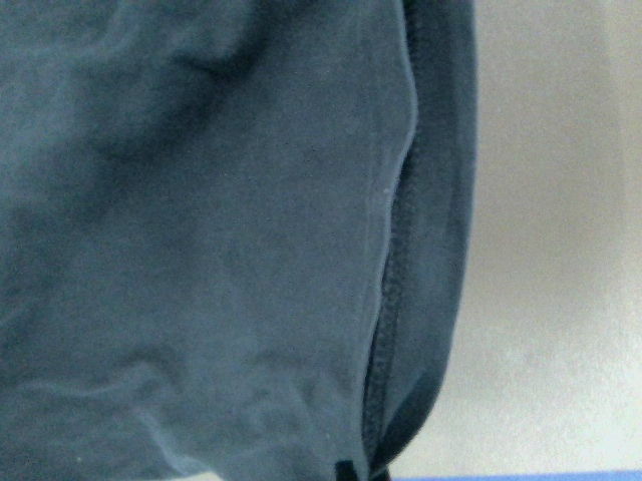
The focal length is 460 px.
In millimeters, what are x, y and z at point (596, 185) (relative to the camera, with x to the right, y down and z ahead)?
(88, -17, 148)

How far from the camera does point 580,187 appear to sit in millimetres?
149

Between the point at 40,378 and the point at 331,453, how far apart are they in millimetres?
167

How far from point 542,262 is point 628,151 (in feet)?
0.141

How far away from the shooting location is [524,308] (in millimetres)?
165

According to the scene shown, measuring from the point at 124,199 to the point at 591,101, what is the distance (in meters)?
0.183

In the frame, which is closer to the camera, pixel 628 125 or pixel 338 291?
pixel 628 125

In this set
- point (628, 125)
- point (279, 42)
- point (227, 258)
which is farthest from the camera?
point (227, 258)

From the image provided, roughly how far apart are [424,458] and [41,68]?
9.45 inches

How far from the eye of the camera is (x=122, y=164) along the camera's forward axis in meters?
0.200

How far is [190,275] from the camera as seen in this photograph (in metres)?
0.204

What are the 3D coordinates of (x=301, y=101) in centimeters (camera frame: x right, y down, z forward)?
(-0.8, -5.1, 17.1)

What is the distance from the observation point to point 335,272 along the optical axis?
0.573 feet

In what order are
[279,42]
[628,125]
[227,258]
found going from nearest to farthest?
[628,125]
[279,42]
[227,258]

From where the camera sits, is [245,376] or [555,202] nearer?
[555,202]

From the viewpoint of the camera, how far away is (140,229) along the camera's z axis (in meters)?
0.207

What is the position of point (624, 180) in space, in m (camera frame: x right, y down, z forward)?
(0.095, -0.018, 0.146)

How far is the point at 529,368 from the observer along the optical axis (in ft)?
0.564

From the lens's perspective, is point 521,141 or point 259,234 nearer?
point 521,141

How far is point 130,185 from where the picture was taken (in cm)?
20.2

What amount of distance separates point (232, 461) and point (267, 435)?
0.030 meters

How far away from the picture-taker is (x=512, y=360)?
172 mm

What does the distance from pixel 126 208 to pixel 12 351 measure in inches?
4.24
